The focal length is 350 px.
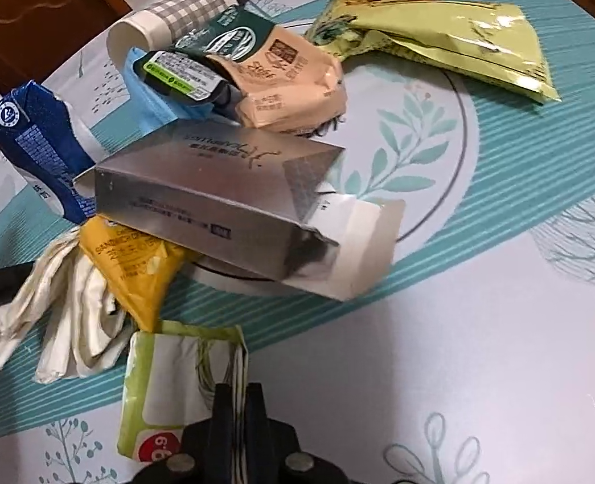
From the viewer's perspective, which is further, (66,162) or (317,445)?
(66,162)

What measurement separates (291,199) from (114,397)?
5.28 inches

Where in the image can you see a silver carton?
(212, 195)

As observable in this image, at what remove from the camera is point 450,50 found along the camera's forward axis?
143 millimetres

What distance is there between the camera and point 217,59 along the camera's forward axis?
156 millimetres

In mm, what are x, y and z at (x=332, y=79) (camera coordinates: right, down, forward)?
(18, -74, 147)

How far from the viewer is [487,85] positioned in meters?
0.16

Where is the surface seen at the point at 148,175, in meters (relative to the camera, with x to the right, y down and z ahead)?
(-0.052, -0.025, 0.116)

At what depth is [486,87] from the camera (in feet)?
0.53

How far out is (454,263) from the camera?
132mm

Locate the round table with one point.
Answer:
(518, 262)

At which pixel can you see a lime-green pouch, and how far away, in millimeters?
[446,41], 141 millimeters

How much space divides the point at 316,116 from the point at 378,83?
0.173 ft

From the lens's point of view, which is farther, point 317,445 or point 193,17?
point 193,17

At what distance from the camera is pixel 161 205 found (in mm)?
116

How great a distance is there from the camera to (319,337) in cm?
13.4

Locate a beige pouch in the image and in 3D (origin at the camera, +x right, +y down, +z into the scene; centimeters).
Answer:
[287, 86], at (-0.2, -7.1, 14.8)

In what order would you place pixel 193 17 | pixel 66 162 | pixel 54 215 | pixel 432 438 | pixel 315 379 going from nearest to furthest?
pixel 432 438
pixel 315 379
pixel 66 162
pixel 193 17
pixel 54 215

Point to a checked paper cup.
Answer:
(172,12)

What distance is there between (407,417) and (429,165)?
107mm

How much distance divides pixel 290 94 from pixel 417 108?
0.224 feet

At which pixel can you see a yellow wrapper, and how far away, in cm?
[132, 267], 12.6 cm

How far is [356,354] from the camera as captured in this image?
5.03 inches
